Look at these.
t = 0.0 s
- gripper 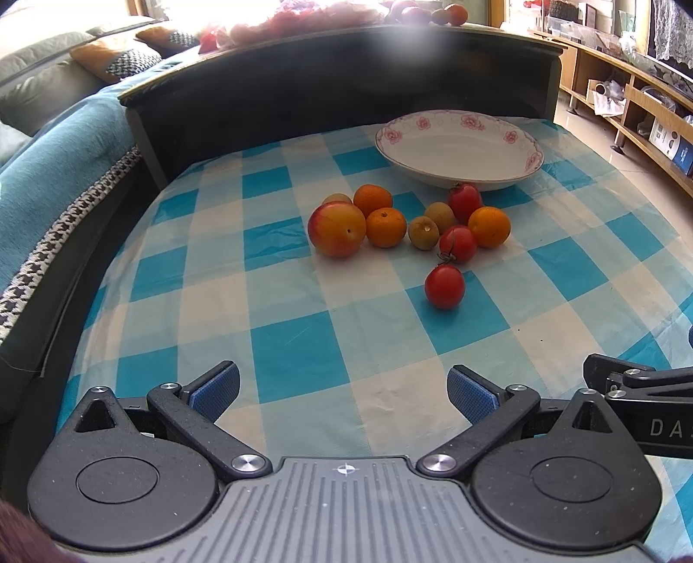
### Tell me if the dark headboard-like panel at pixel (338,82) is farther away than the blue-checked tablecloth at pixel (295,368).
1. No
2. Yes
2

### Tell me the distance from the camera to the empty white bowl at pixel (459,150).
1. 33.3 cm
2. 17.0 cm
1

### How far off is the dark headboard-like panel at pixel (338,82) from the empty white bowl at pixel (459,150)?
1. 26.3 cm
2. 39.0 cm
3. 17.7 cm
3

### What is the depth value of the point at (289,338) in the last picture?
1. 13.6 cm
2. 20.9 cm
2

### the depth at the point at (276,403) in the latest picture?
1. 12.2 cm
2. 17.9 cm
2

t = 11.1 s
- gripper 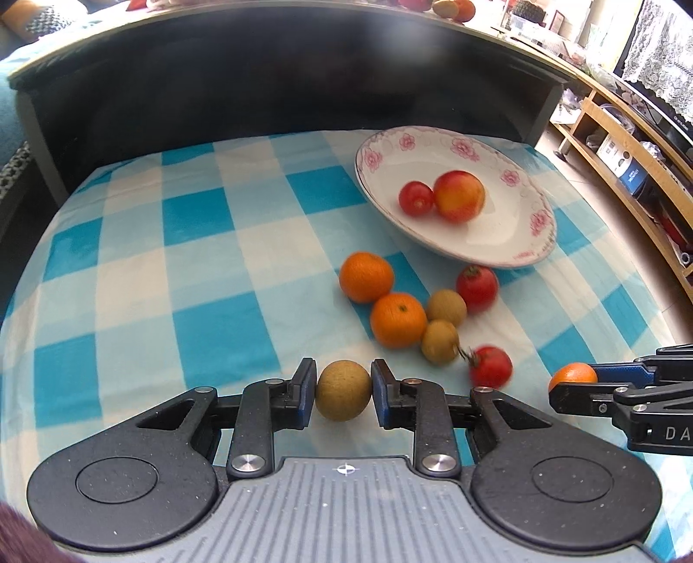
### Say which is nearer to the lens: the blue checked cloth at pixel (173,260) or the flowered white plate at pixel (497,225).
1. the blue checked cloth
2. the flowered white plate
1

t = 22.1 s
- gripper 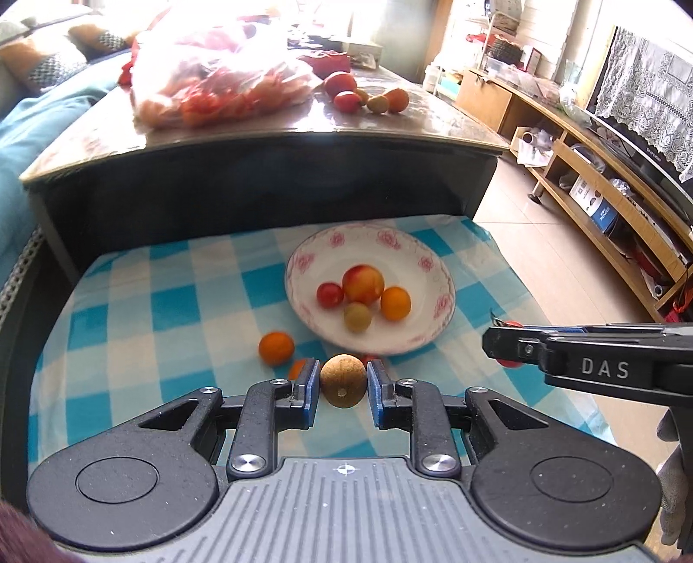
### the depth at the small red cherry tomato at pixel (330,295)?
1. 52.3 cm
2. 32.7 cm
2

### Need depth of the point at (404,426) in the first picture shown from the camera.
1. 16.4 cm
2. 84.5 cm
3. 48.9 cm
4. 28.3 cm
1

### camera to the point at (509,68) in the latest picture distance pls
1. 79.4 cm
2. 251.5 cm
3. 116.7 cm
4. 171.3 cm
3

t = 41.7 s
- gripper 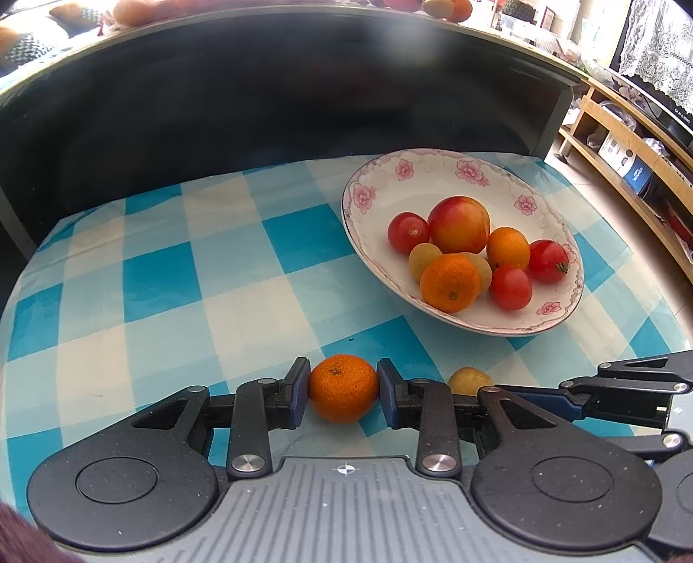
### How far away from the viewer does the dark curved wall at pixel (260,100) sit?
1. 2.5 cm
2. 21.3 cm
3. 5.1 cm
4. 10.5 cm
2

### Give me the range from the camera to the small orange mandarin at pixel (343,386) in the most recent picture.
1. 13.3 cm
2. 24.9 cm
1

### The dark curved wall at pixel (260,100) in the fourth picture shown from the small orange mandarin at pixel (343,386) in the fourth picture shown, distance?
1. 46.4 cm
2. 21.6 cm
2

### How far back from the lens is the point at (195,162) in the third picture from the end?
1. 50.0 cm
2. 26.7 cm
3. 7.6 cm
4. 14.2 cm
2

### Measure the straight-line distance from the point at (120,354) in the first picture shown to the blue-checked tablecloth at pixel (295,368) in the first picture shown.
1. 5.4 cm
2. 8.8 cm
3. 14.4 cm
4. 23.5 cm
3

